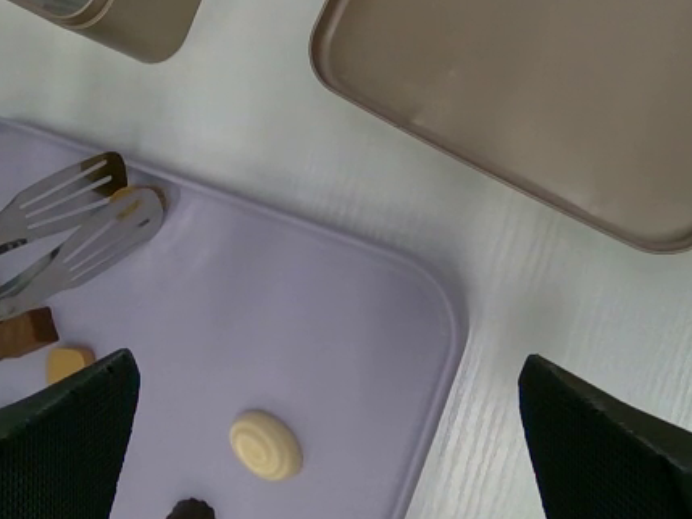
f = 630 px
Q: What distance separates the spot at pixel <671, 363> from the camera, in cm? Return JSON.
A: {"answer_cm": 24.3}
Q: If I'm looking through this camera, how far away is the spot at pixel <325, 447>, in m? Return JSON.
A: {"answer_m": 0.290}
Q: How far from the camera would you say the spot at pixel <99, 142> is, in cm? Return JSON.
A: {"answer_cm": 33.9}
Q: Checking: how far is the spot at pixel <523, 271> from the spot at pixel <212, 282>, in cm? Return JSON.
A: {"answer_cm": 14.8}
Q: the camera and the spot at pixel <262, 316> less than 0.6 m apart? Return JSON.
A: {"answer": true}
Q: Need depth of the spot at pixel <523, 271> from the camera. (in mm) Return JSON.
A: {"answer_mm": 263}
